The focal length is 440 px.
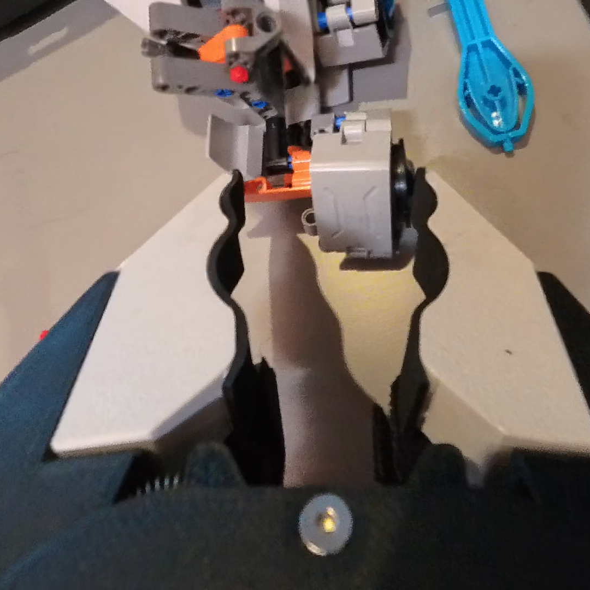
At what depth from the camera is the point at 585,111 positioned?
0.461 feet

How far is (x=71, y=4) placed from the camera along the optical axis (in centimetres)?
23.3

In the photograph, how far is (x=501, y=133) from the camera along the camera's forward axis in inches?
5.63

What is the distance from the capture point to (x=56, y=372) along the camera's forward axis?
0.254ft

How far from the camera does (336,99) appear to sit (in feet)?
0.55

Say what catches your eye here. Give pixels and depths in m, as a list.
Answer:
- beige table [5, 233]: 0.219 m
- light grey wheel module [350, 199]: 0.130 m

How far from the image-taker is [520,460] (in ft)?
0.20

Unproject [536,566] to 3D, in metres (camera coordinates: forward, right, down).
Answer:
(0.050, 0.026, 0.027)

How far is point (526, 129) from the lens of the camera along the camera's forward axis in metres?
0.14

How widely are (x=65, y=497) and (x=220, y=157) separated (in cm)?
12.7

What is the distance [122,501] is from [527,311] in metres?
0.07

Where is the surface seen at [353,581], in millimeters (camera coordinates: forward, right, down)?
(51, 7, 28)

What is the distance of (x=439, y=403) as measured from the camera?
71mm
